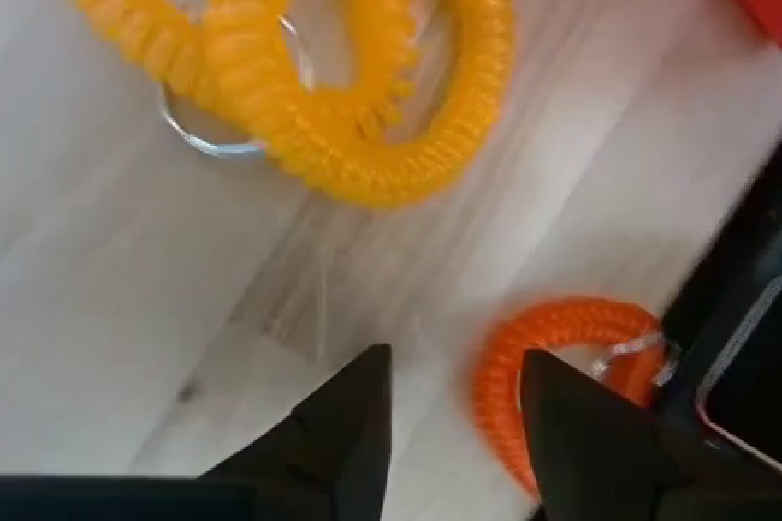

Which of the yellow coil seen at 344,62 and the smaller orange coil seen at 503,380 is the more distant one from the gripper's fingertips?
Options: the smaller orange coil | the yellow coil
the yellow coil
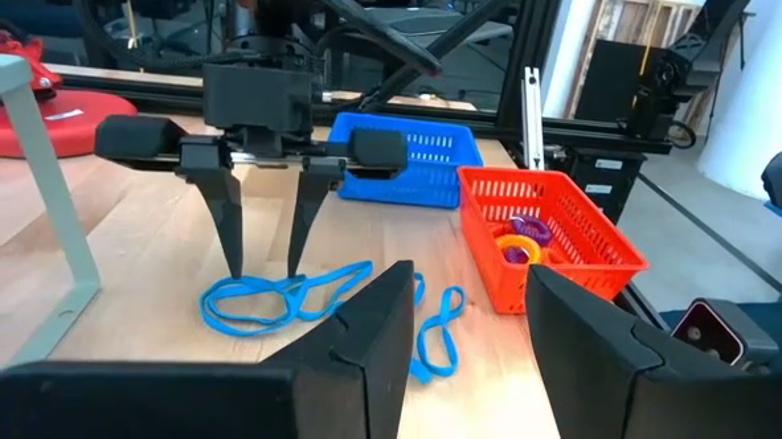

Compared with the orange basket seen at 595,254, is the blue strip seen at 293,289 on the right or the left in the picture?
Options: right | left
left
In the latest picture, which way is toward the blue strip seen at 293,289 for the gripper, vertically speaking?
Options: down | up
down
